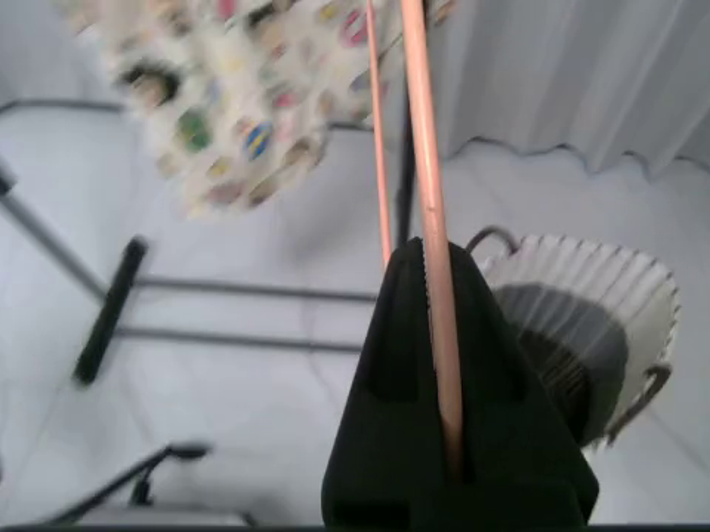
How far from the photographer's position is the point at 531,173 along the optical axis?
4.751ft

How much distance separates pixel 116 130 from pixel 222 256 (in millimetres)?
619

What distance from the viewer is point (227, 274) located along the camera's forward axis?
1295mm

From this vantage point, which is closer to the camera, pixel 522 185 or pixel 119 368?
pixel 119 368

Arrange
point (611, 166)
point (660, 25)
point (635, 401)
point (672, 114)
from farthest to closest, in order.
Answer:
point (611, 166) > point (672, 114) > point (660, 25) > point (635, 401)

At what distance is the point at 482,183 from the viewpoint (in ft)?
4.700

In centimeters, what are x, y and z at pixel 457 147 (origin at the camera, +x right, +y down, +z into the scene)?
(31.4, -36.3, 145.5)

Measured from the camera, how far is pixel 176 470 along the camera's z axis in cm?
104.7

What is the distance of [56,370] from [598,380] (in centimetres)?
121.1

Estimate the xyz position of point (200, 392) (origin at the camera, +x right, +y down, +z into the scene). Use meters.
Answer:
(-0.355, 0.292, 1.133)

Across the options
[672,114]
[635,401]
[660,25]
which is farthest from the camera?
[672,114]

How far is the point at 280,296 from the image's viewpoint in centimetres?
125.4

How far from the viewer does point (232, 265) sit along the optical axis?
1.309 m

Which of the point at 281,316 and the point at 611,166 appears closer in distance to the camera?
the point at 281,316

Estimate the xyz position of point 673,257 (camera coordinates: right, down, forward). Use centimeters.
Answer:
(89.4, -2.3, 128.9)

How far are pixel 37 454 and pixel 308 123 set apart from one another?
96.3cm

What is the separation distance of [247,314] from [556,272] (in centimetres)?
74.6

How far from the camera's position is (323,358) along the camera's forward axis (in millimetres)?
1164

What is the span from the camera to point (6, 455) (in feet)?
3.521

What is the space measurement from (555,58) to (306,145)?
2.807 ft

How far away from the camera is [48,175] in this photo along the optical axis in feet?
4.868

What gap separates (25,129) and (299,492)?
4.634 ft

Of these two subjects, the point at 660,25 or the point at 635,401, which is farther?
the point at 660,25
